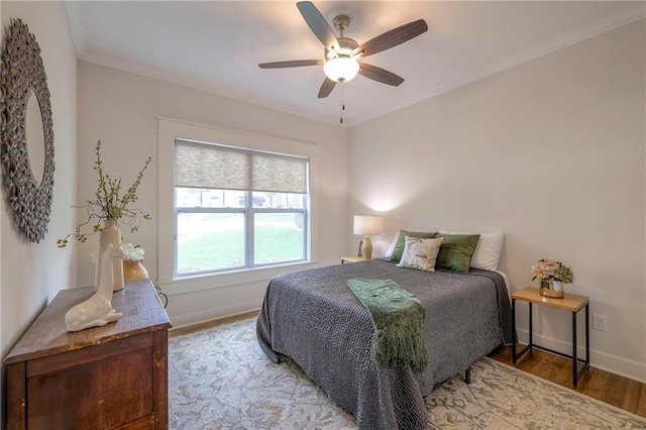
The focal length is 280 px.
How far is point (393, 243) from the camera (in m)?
3.400
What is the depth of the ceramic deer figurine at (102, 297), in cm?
105.2
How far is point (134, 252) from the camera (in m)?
1.660
